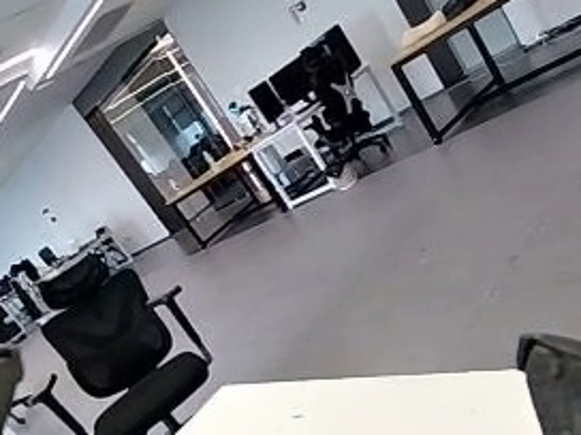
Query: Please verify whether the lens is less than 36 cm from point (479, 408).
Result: no
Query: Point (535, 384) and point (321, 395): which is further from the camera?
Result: point (321, 395)
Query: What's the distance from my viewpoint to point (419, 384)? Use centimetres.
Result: about 64.9 cm
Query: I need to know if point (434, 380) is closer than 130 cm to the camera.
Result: yes
